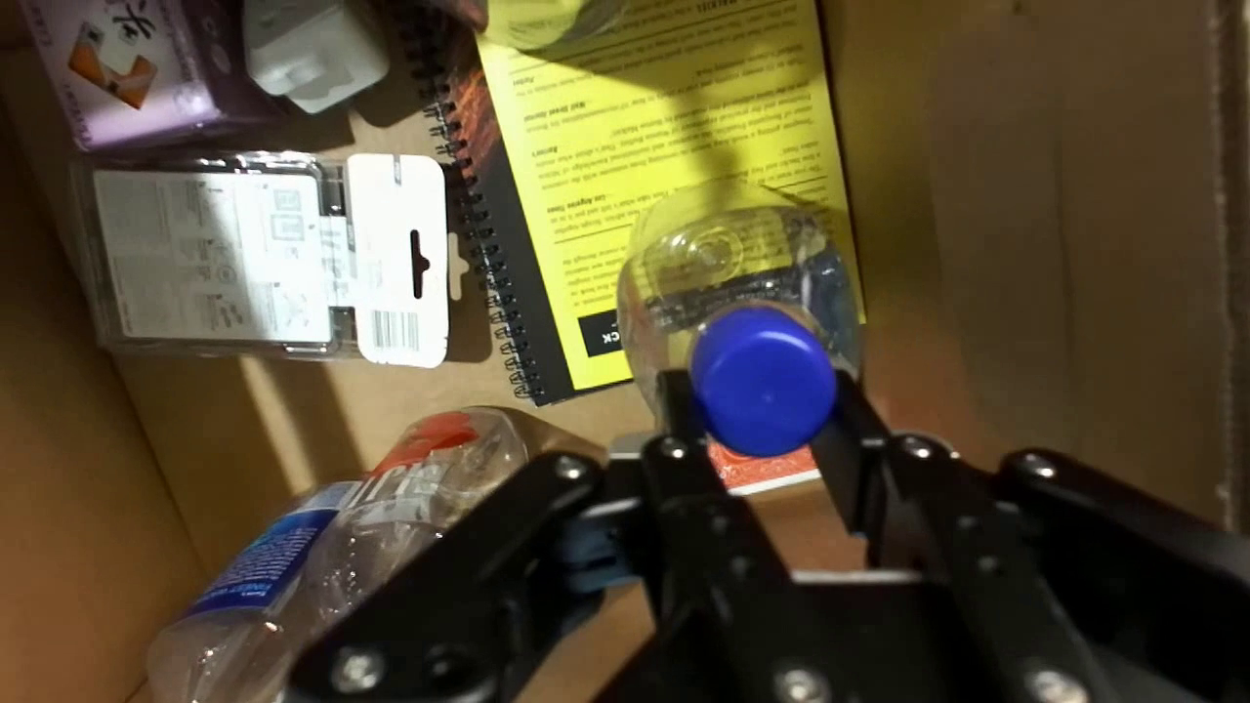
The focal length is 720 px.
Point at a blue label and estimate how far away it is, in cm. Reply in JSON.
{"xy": [262, 569], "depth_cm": 30.2}
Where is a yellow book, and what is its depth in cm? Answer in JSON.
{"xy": [652, 108], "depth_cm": 30.1}
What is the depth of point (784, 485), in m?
0.379
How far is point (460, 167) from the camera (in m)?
0.339
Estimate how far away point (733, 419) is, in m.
0.152
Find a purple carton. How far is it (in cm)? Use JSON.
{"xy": [141, 55], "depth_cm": 27.8}
